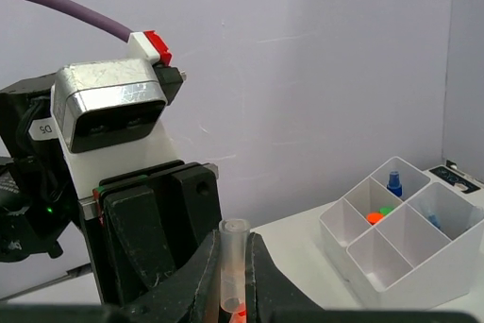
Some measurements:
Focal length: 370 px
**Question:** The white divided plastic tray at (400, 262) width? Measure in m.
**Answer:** It measures about 0.200 m.

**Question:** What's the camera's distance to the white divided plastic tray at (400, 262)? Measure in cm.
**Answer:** Maybe 47.6 cm.

